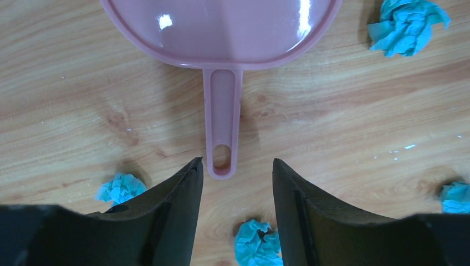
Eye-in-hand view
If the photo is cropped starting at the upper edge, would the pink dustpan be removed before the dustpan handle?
Yes
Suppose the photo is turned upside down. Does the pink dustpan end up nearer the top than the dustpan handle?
No
